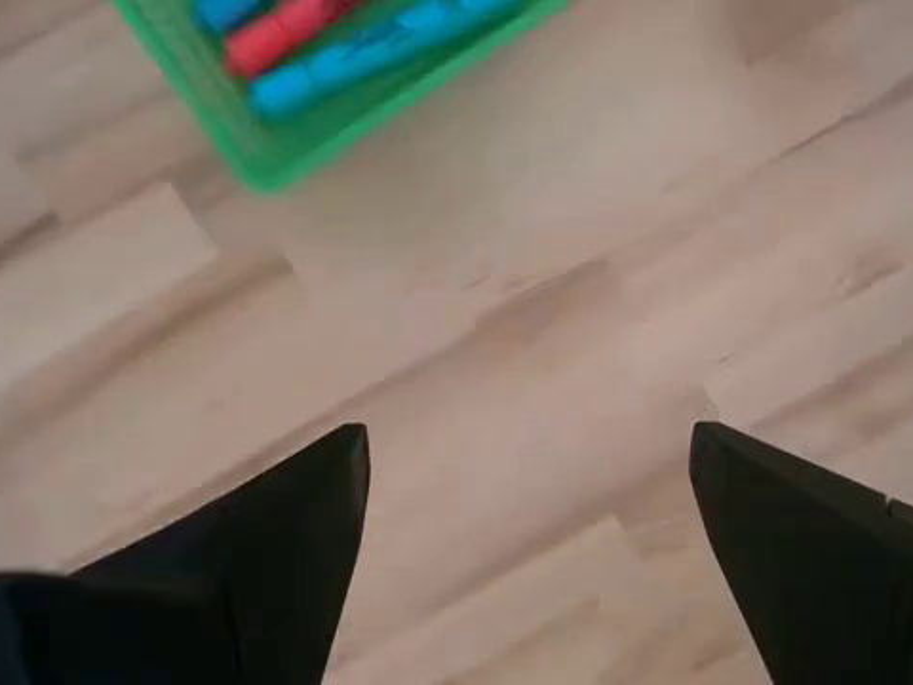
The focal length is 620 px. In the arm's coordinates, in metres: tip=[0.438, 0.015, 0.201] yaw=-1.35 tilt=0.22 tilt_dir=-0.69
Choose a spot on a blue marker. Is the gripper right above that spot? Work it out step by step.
Blue marker: pixel (375, 46)
Where the gripper would land: (429, 299)
Offset right in the image ≈ -0.023 m
Offset up in the image ≈ 0.113 m
Image right, in the arm's axes = (cos(yaw), sin(yaw)) = (cos(-1.35), sin(-1.35)) = (0.219, -0.976)
Image up, in the arm's axes = (-sin(yaw), cos(yaw)) = (0.976, 0.219)
Move = offset right · image right + offset up · image up = -0.023 · (0.219, -0.976) + 0.113 · (0.976, 0.219) = (0.105, 0.047) m
New position = tip + move = (0.438, 0.015) + (0.105, 0.047) = (0.543, 0.062) m
Distance to move = √(0.105² + 0.047²) = 0.115 m
Lined up (within 0.02 m)? 0.115 ≥ 0.02, so no
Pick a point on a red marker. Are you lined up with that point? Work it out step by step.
Red marker: pixel (278, 31)
Where the gripper would land: (429, 299)
Offset right in the image ≈ -0.062 m
Offset up in the image ≈ 0.117 m
Image right, in the arm's axes = (cos(yaw), sin(yaw)) = (cos(-1.35), sin(-1.35)) = (0.219, -0.976)
Image up, in the arm's axes = (-sin(yaw), cos(yaw)) = (0.976, 0.219)
Move = offset right · image right + offset up · image up = -0.062 · (0.219, -0.976) + 0.117 · (0.976, 0.219) = (0.101, 0.086) m
New position = tip + move = (0.438, 0.015) + (0.101, 0.086) = (0.539, 0.101) m
Distance to move = √(0.101² + 0.086²) = 0.133 m
Lined up (within 0.02 m)? 0.133 ≥ 0.02, so no
